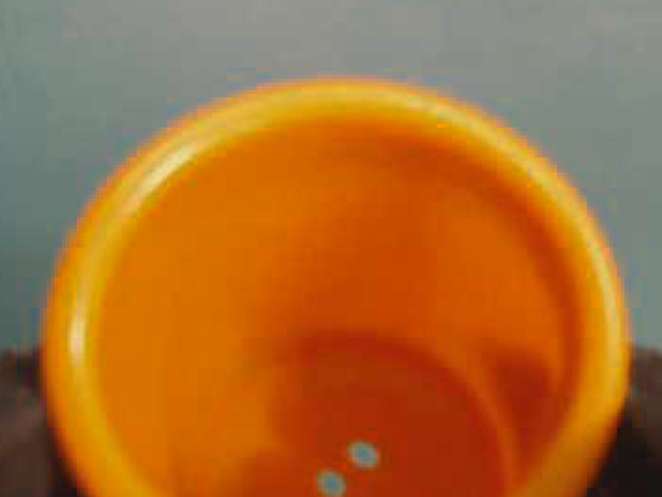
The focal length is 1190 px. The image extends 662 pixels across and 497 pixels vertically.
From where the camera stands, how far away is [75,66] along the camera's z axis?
0.233 meters

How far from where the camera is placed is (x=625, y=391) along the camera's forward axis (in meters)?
0.113

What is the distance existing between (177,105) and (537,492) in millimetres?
140

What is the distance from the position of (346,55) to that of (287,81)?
0.041 ft

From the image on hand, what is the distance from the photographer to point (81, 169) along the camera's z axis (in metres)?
0.224

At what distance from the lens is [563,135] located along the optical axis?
0.743 ft

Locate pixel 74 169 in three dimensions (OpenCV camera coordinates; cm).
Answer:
(-4.8, -1.5, 22.4)

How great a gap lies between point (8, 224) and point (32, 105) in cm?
2.5

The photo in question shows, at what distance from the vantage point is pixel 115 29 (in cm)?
23.6

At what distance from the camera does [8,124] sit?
0.228 m

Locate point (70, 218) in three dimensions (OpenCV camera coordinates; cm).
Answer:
(-4.8, -0.6, 22.1)

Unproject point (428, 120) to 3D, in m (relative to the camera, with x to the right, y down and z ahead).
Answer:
(0.010, -0.013, 0.127)

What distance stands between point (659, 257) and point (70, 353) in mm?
134

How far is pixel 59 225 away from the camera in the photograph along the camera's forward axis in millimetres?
220

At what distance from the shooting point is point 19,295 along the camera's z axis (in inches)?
8.47

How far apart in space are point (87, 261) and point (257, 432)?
52 millimetres

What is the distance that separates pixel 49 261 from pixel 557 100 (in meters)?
0.100

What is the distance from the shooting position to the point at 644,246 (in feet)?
0.714
